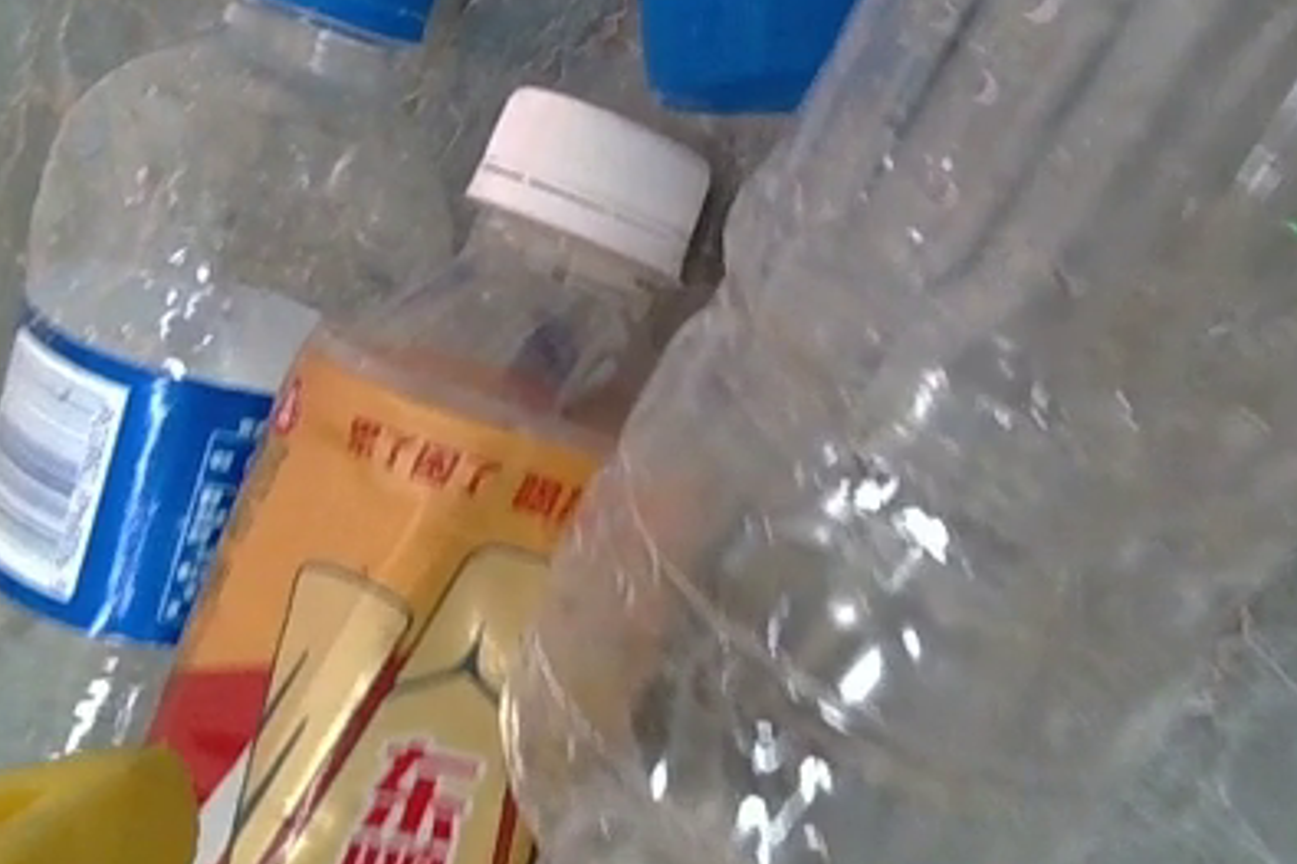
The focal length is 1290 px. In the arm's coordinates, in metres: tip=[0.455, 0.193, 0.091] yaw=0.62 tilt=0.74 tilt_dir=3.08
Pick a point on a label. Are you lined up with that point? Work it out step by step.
Label: pixel (113, 471)
Where the gripper would land if lowered straight down: (962, 729)
Error right in the image ≈ -0.130 m
Error up in the image ≈ 0.014 m
Image right, in the arm's axes = (cos(yaw), sin(yaw)) = (cos(0.62), sin(0.62)) = (0.814, 0.581)
Image up, in the arm's axes = (-sin(yaw), cos(yaw)) = (-0.581, 0.814)
Move = error right × image right + error up × image up = -0.130 × (0.814, 0.581) + 0.014 × (-0.581, 0.814) = (-0.114, -0.064) m
Target = tip + move = (0.455, 0.193) + (-0.114, -0.064) = (0.341, 0.129) m
Length of the move = √((-0.114)² + (-0.064)²) = 0.131 m
Lined up (within 0.02 m)? 0.131 ≥ 0.02, so no
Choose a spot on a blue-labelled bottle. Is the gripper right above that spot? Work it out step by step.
Blue-labelled bottle: pixel (244, 192)
Where the gripper would land if lowered straight down: (962, 729)
Error right in the image ≈ -0.118 m
Error up in the image ≈ 0.053 m
Image right, in the arm's axes = (cos(yaw), sin(yaw)) = (cos(0.62), sin(0.62)) = (0.814, 0.581)
Image up, in the arm's axes = (-sin(yaw), cos(yaw)) = (-0.581, 0.814)
Move = error right × image right + error up × image up = -0.118 × (0.814, 0.581) + 0.053 × (-0.581, 0.814) = (-0.127, -0.025) m
Target = tip + move = (0.455, 0.193) + (-0.127, -0.025) = (0.328, 0.168) m
Length of the move = √((-0.127)² + (-0.025)²) = 0.129 m
Lined up (within 0.02 m)? 0.129 ≥ 0.02, so no
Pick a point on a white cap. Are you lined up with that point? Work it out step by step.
White cap: pixel (572, 169)
Where the gripper would land if lowered straight down: (962, 729)
Error right in the image ≈ -0.064 m
Error up in the image ≈ 0.055 m
Image right, in the arm's axes = (cos(yaw), sin(yaw)) = (cos(0.62), sin(0.62)) = (0.814, 0.581)
Image up, in the arm's axes = (-sin(yaw), cos(yaw)) = (-0.581, 0.814)
Move = error right × image right + error up × image up = -0.064 × (0.814, 0.581) + 0.055 × (-0.581, 0.814) = (-0.084, 0.008) m
Target = tip + move = (0.455, 0.193) + (-0.084, 0.008) = (0.371, 0.201) m
Length of the move = √((-0.084)² + 0.008²) = 0.084 m
Lined up (within 0.02 m)? 0.084 ≥ 0.02, so no
